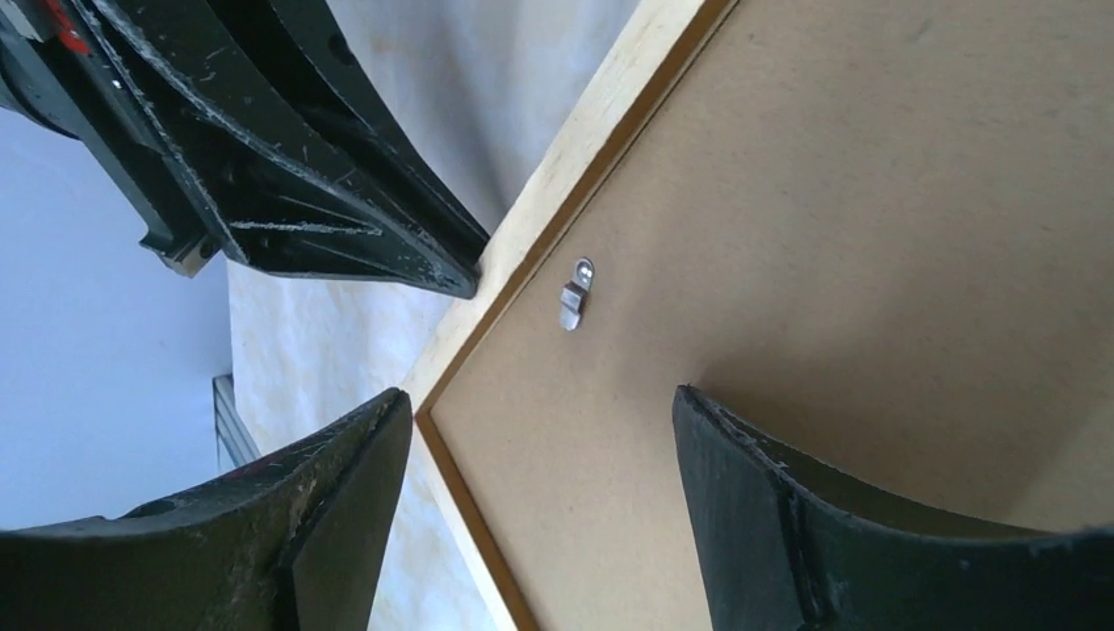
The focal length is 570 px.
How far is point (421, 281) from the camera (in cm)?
19.3
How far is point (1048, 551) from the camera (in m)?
0.041
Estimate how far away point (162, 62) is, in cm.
13.2
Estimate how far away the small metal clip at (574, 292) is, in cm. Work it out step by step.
True size ≈ 2.3 cm
Edges: (564, 328), (585, 258)
Size in pixels = sqrt((585 - 564)^2 + (328 - 258)^2) = 73 px
Depth = focal length * true size / size in pixels = 570 * 2.3 / 73 = 18.0 cm
